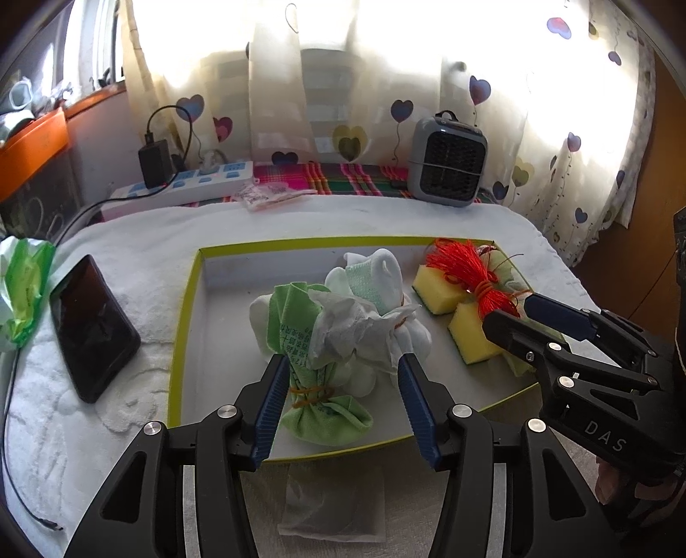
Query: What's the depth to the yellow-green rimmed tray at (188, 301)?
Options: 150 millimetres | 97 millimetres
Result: 150 millimetres
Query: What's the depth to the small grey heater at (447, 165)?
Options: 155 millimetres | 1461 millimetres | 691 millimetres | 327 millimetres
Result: 327 millimetres
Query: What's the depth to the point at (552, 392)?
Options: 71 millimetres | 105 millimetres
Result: 71 millimetres
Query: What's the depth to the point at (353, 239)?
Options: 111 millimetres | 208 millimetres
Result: 208 millimetres
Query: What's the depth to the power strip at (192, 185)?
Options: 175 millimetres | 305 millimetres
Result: 305 millimetres
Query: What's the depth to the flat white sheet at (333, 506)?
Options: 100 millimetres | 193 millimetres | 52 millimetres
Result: 100 millimetres
